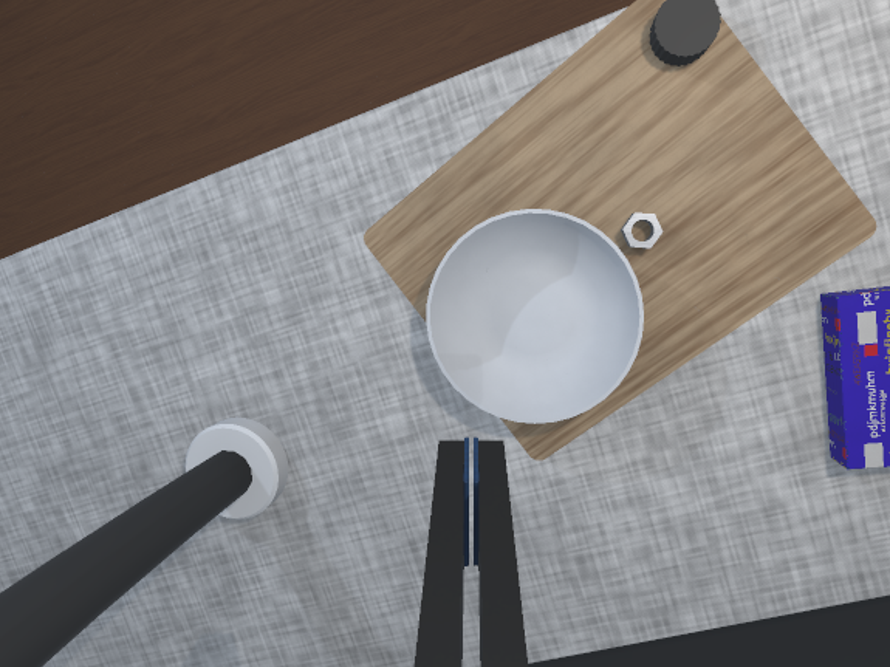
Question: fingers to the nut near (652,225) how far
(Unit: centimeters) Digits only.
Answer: 31.7

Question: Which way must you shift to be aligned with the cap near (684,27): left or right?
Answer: right

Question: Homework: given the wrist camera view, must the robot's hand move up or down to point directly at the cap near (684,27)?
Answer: up

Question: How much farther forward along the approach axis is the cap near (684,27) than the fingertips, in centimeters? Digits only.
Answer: 30.2

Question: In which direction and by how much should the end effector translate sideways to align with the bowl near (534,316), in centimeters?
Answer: right by 5.1

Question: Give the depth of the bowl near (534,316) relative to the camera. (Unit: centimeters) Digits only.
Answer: 41.4

